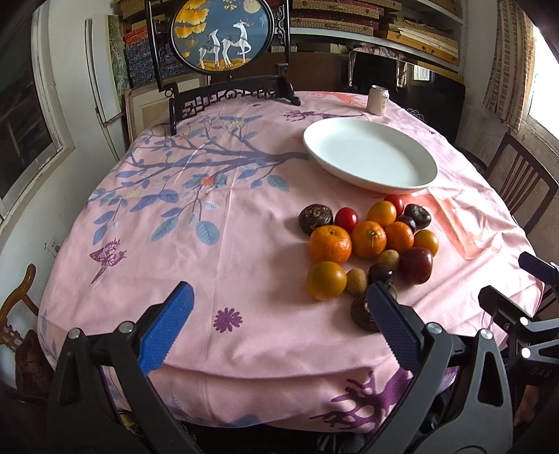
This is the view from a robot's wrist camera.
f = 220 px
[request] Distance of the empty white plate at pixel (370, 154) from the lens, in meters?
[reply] Approximately 0.366m
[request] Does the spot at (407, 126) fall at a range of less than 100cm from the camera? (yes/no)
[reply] Yes
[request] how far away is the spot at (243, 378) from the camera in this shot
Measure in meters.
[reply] Approximately 0.126m
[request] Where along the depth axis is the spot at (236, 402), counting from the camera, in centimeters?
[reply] Approximately 12.0cm
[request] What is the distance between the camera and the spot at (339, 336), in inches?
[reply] Approximately 6.4in
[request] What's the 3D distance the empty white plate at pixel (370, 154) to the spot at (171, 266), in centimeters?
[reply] Approximately 37.4cm
